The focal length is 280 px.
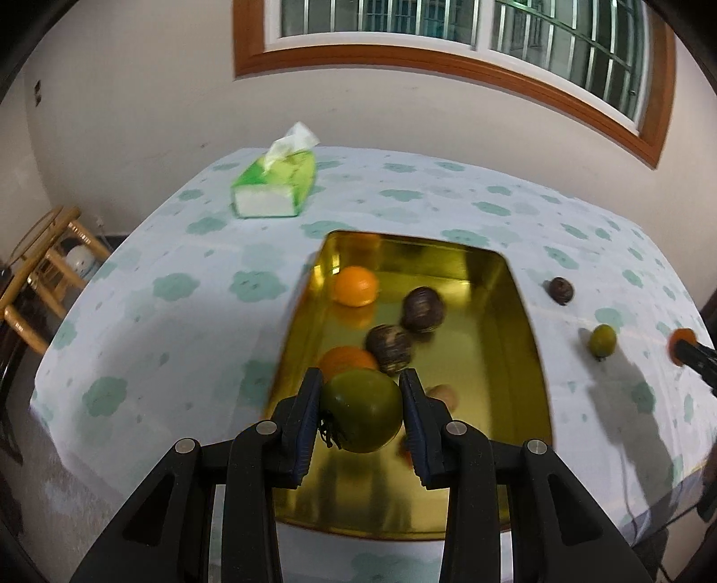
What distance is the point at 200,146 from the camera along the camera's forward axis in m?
0.79

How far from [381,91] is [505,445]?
0.85 metres

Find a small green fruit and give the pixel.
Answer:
[602,340]

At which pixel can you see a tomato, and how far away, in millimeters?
(362, 412), 98 millimeters

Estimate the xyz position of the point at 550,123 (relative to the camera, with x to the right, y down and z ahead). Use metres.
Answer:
(0.580, -0.548, 0.551)

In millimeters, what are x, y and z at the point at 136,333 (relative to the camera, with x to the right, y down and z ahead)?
(-236, 32, 219)

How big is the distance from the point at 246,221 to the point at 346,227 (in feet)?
0.47

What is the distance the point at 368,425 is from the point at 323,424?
20mm

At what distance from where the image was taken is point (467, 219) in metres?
0.38

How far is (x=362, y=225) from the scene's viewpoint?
347 mm

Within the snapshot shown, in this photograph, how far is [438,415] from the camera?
8.5cm

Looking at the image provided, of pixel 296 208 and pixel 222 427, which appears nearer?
pixel 222 427

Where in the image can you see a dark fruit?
(561, 290)

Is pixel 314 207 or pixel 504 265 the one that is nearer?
pixel 504 265

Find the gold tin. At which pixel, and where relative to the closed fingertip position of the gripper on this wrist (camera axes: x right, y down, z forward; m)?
(520, 323), offset (0.132, -0.018, 0.069)

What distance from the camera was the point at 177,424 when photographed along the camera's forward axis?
6.62 inches

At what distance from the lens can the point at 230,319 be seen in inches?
9.47

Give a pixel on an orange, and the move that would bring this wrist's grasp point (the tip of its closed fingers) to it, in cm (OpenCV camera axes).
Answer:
(356,285), offset (-0.3, -5.0, 10.5)

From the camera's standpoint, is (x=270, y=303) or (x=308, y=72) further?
(x=308, y=72)

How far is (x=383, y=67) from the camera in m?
0.56

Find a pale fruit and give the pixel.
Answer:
[443,395]

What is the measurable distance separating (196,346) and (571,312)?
1.338 ft

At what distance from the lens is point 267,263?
11.53 inches
